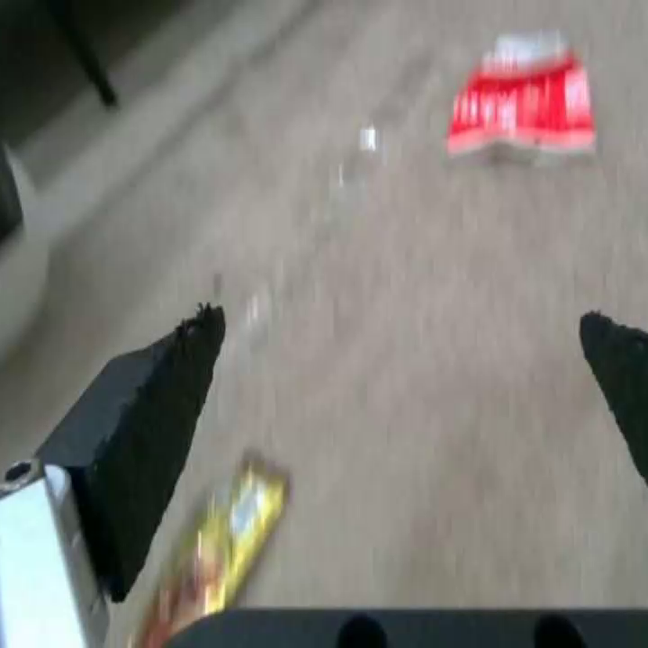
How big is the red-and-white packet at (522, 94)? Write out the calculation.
True size ≈ 14.4 cm
Edges: (458, 94), (589, 94)
Apparent size = 589 - 458 = 131 px
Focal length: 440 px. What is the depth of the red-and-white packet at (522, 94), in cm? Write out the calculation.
Depth = focal length · true size / apparent size = 440 · 14.4 / 131 = 48.4 cm
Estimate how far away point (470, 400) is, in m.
0.365
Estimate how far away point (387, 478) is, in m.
0.348
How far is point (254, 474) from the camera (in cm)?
36.6
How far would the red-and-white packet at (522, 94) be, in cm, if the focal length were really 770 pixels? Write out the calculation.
Depth = focal length · true size / apparent size = 770 · 14.4 / 131 = 84.6 cm
